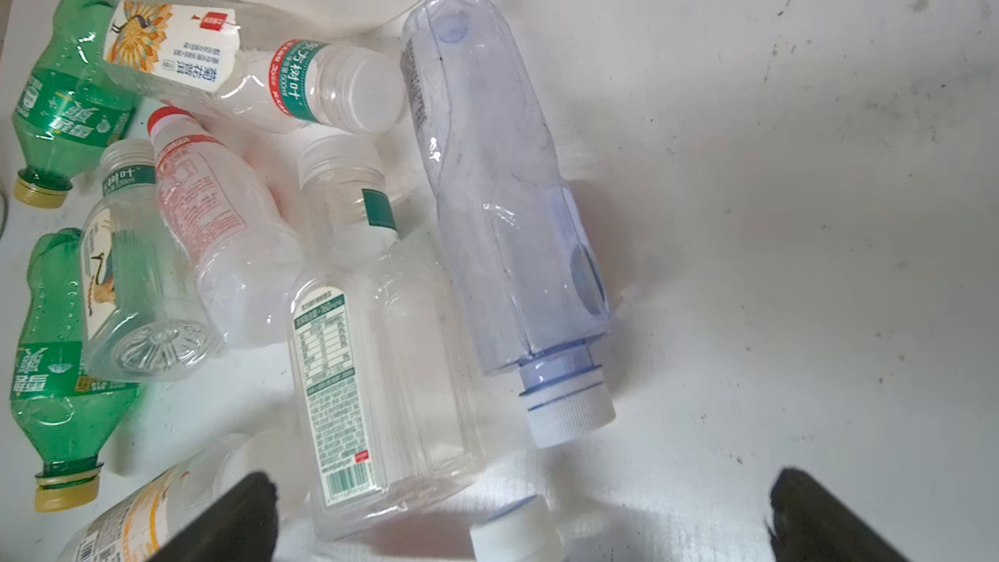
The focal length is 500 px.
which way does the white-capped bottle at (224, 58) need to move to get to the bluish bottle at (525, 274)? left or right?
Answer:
Right.
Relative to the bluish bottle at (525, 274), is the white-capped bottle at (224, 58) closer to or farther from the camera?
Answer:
Farther.
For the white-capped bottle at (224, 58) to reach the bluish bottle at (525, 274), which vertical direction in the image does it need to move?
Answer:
Down.
